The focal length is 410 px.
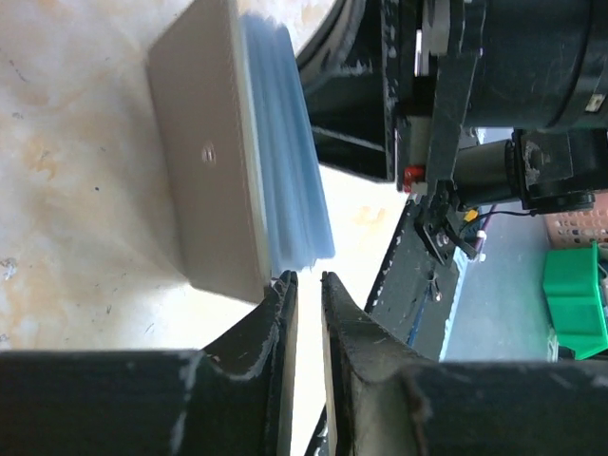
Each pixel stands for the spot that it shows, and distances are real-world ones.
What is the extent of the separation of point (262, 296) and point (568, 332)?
2.566 ft

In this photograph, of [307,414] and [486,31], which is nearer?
[486,31]

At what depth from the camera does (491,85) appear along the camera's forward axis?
0.13 meters

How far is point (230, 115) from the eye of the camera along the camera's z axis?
0.14 meters

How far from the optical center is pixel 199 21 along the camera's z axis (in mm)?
146

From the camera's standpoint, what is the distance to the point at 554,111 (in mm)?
137

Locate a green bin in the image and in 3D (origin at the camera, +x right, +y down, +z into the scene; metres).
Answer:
(576, 299), at (0.461, 0.121, 0.682)

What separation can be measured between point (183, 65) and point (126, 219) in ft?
0.22

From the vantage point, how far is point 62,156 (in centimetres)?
15.5

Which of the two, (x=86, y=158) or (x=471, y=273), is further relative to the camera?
(x=471, y=273)

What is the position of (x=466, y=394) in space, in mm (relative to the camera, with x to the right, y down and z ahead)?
(13, 13, 33)

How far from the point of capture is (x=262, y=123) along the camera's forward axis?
0.475ft

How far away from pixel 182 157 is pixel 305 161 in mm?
56

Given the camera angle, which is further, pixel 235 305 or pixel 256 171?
pixel 235 305

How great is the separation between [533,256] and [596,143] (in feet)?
1.38

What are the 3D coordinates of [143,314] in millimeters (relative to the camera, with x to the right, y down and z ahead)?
(-68, 37, 174)

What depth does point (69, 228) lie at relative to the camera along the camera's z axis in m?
0.15

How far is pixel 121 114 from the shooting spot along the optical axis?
6.85 inches
